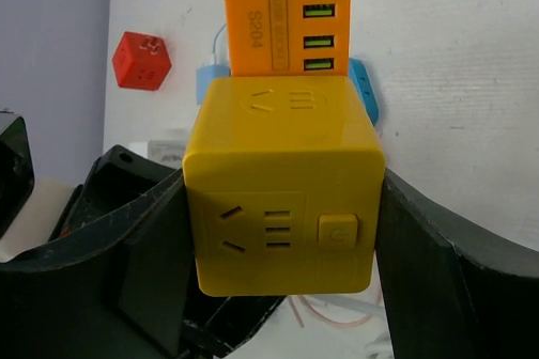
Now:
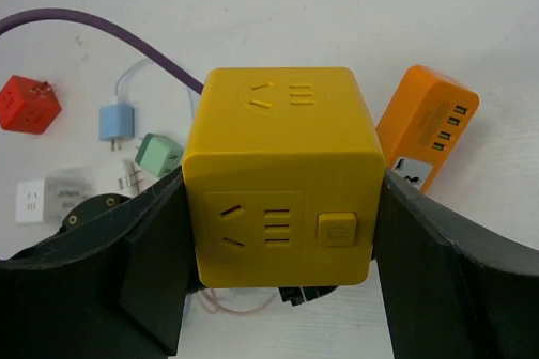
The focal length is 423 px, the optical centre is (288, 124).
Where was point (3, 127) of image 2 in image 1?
[120, 84]
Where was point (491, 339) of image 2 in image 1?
on the gripper
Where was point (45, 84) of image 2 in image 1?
[155, 40]
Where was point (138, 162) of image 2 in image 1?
hidden
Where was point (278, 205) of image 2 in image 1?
moved
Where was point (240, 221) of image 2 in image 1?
moved
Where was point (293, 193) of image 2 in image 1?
moved
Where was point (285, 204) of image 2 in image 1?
moved
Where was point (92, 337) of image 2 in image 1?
on the gripper
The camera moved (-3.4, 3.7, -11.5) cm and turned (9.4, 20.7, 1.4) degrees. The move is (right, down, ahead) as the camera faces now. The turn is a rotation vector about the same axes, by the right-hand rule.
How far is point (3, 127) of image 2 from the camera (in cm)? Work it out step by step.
In image 1: (120, 84)
Lens distortion: small
With the camera's turn undone = (120, 84) rotated by (-9.4, -20.7, -1.4) degrees = (-98, 160)
Disparity in x = -98 - 3 = -101 px
Pixels from centre = -98 - 288 = -386 px
Depth = (focal length * move right - pixels from centre * move ahead) / disparity = (423 * (-3.4) - (-386) * (-11.5)) / (-101) = (-1438.2 - 4439) / (-101) = -5877.2 / (-101) = 58.2 cm
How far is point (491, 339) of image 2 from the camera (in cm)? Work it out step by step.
In image 1: it moves with the camera, so can't triangulate
Estimated depth ≈ 6.2 cm
